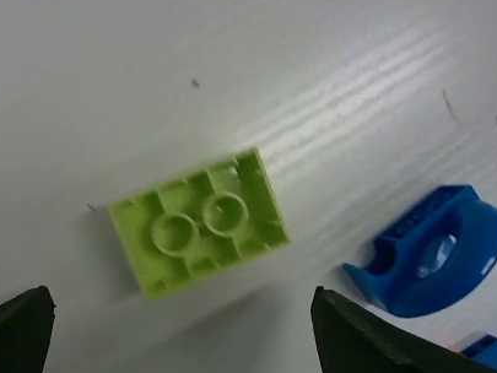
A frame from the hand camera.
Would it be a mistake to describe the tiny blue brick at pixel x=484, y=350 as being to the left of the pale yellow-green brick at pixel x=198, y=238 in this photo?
Yes.
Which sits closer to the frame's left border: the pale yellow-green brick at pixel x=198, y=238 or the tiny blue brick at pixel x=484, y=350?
The pale yellow-green brick.
